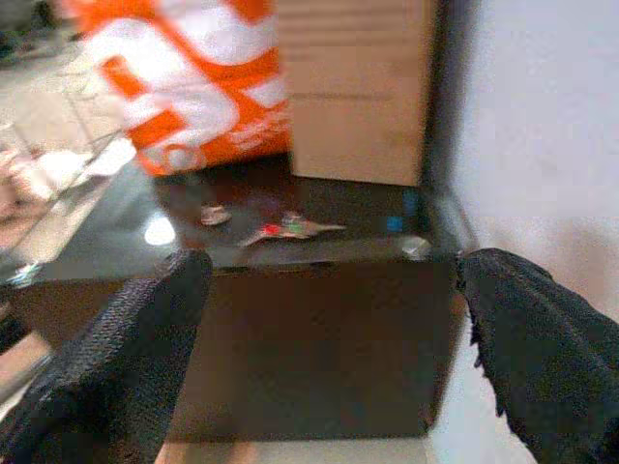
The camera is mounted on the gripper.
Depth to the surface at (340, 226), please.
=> 48.7 cm
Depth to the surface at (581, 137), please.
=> 26.3 cm
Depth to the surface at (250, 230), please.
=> 50.2 cm
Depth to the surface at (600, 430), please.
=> 6.0 cm
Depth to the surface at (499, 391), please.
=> 8.6 cm
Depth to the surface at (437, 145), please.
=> 56.6 cm
